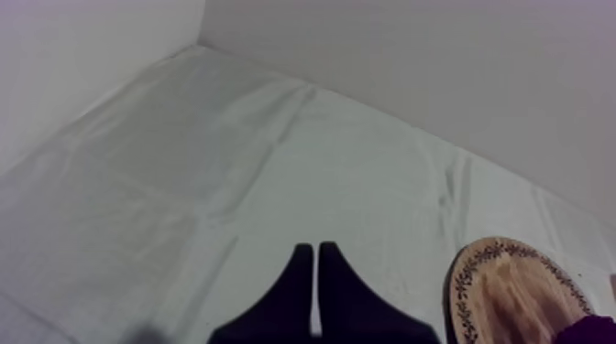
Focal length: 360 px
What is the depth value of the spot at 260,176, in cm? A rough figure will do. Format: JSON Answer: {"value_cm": 42}
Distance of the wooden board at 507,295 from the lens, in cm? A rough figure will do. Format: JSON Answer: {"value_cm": 35}
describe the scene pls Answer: The camera looks over a wrinkled white sheet with plain pale walls behind it, and most of the surface is empty. A round wooden piece with a decorated rim sits at the lower right, with a dark magenta item partly overlapping it. Two black gripper fingers point in from the bottom of the frame.
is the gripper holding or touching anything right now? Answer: No, the fingers look empty, with nothing between them.
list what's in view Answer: A round wooden plate or board with a dark patterned rim, a dark magenta item partly in frame, a bit of something tan at the right edge, and the black gripper fingers over a white sheet.
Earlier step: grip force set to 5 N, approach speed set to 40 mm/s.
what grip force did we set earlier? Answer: 5 N
